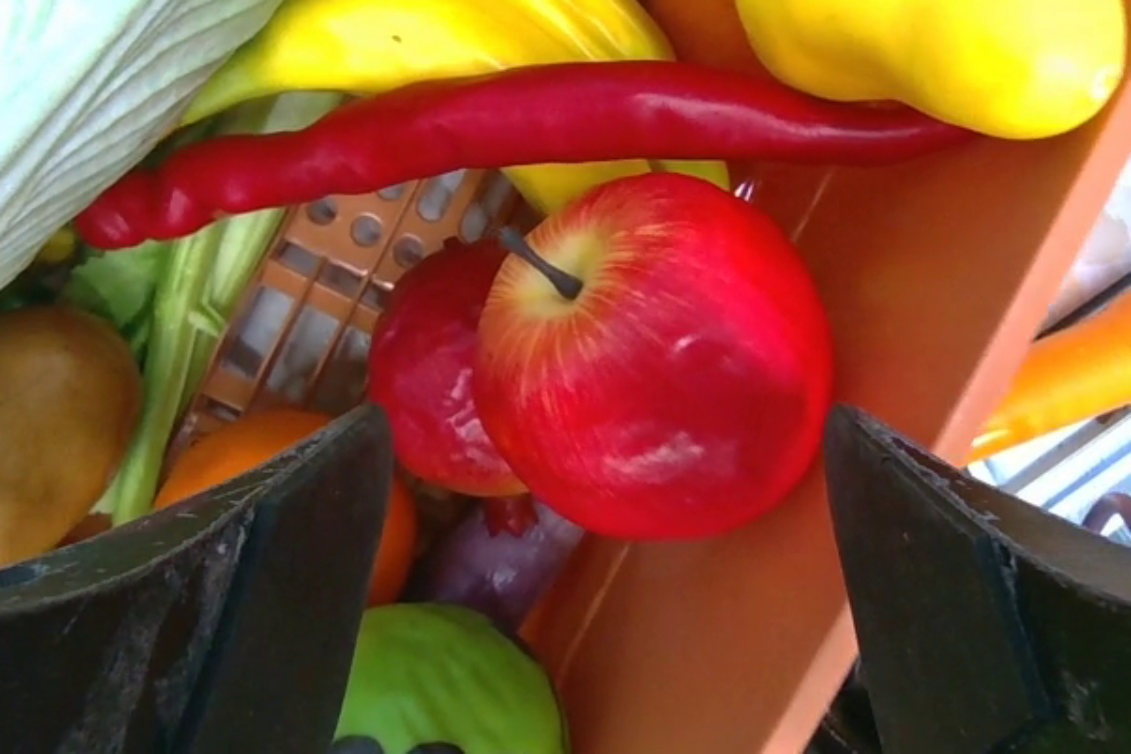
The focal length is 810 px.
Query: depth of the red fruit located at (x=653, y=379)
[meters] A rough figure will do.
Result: 0.15 meters
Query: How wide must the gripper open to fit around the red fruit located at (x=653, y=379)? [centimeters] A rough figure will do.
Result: 7 centimeters
